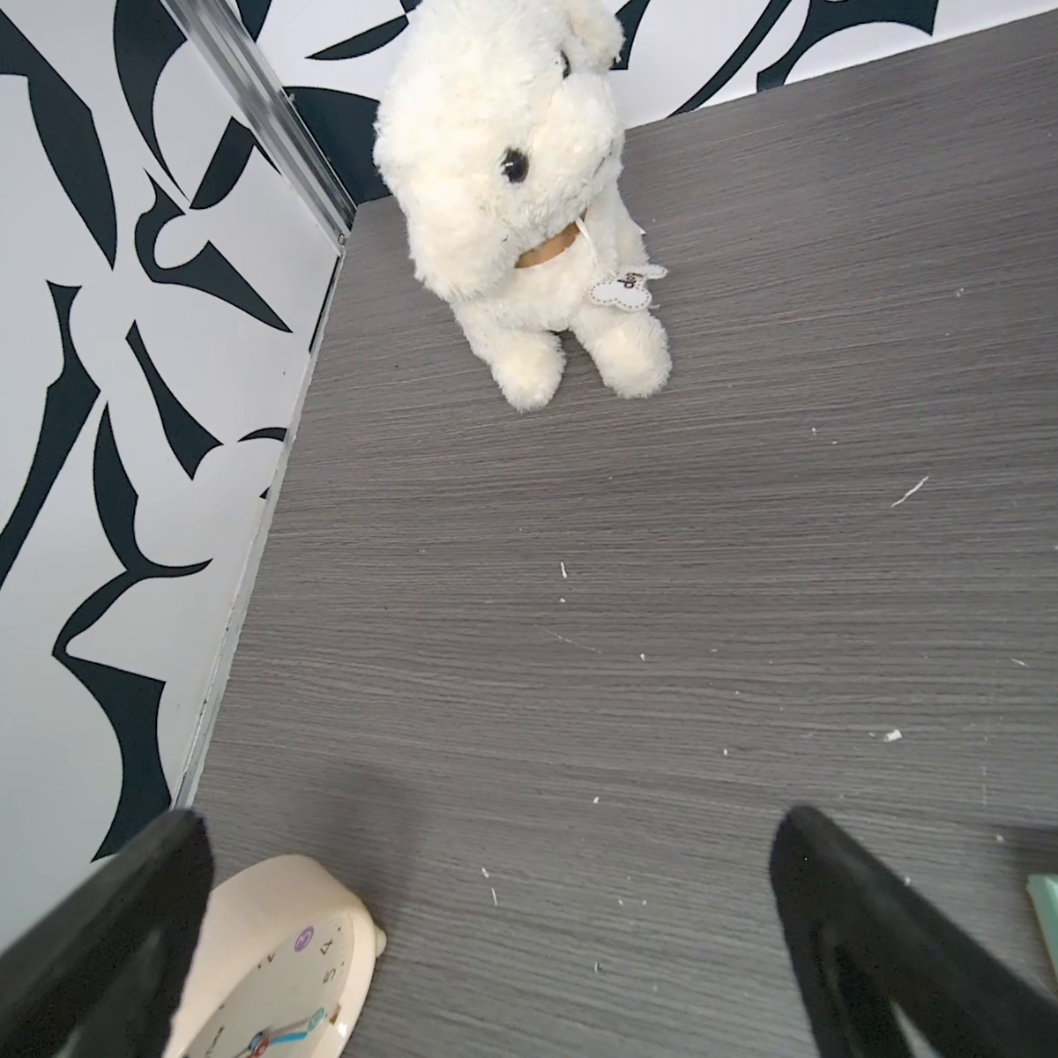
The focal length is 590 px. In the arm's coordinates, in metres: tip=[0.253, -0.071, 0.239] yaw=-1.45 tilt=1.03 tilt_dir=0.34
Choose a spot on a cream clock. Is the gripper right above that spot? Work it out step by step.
Cream clock: pixel (286, 953)
Spot straight below the gripper: (646, 859)
Gap right in the image ~ -0.149 m
Gap up in the image ~ -0.032 m
Image right, in the arm's axes = (cos(yaw), sin(yaw)) = (cos(-1.45), sin(-1.45)) = (0.121, -0.993)
Image up, in the arm's axes = (-sin(yaw), cos(yaw)) = (0.993, 0.121)
Move = gap right * image right + gap up * image up = -0.149 * (0.121, -0.993) + (-0.032) * (0.993, 0.121) = (-0.050, 0.144) m
Goal = tip + move = (0.253, -0.071) + (-0.050, 0.144) = (0.203, 0.073) m
Distance to move = sqrt((-0.050)**2 + 0.144**2) = 0.152 m
Lined up (within 0.02 m)? 0.152 >= 0.02, so no
